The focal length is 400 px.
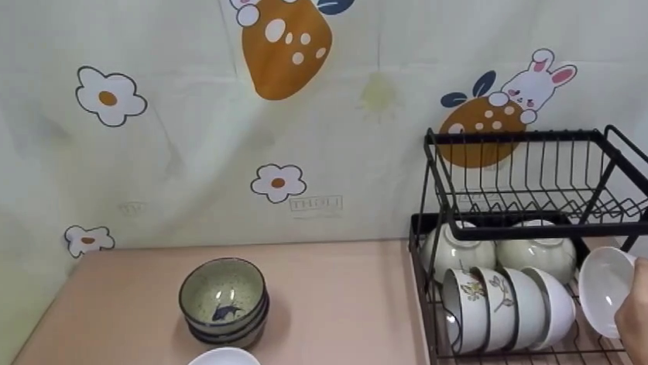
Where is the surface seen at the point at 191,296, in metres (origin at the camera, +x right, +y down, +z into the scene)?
(-0.185, 0.158, 0.586)

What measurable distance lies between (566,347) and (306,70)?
1.761 feet

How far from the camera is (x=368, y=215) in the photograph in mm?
716

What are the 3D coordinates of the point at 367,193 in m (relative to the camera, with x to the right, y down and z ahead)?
(0.074, 0.019, 0.680)

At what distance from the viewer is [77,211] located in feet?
2.366

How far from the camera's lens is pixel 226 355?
52.6cm

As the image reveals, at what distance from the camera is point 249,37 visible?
0.506 meters

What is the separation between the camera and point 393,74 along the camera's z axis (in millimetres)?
532

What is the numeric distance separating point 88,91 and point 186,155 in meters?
0.149

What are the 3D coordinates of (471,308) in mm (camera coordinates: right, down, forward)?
(191, 161, 510)

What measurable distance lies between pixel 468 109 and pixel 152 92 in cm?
44.0

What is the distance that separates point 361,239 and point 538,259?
1.004ft

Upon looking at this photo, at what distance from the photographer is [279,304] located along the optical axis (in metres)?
0.666

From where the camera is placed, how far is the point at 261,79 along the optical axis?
1.716ft

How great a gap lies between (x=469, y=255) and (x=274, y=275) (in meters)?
0.331

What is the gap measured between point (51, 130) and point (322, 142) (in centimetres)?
38.0

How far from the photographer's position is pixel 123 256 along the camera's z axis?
0.777m

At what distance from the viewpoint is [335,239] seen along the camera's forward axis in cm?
76.1
